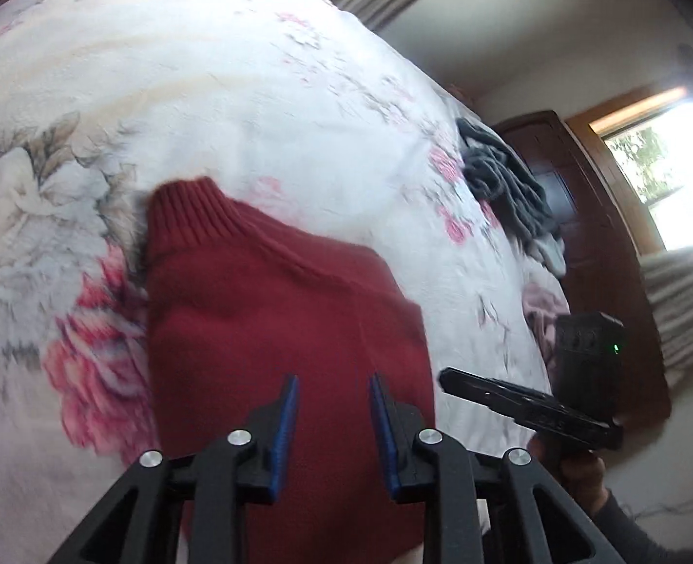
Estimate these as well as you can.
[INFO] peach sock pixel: Not in the image.
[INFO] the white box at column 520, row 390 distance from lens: White box not visible.
